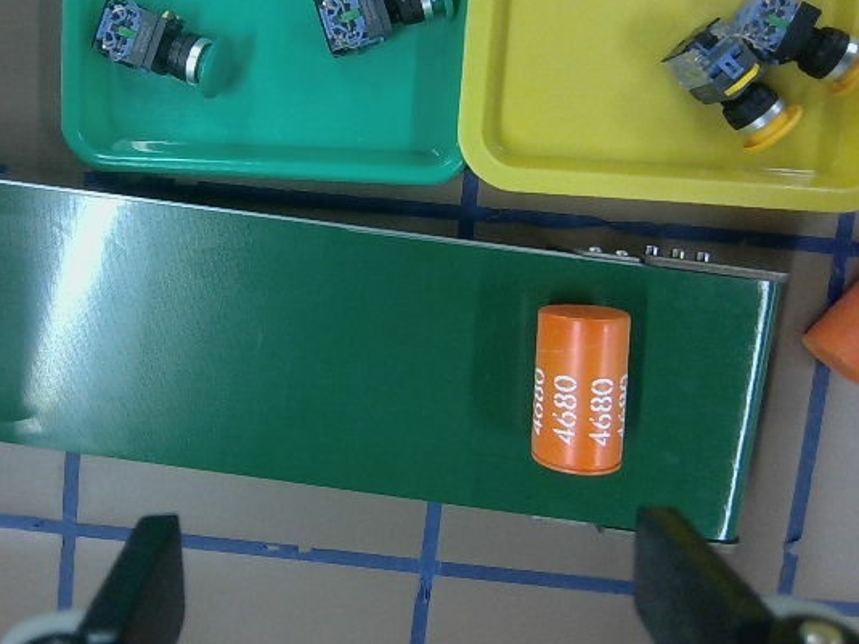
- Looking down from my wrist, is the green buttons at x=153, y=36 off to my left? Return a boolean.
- true
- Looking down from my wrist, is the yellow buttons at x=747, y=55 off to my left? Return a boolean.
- false
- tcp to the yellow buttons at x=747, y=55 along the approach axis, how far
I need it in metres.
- approx. 0.285 m
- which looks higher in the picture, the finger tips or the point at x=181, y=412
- the point at x=181, y=412
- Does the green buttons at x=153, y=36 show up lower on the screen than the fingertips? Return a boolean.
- false
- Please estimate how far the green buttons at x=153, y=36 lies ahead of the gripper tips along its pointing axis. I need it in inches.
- approx. 11.8 in
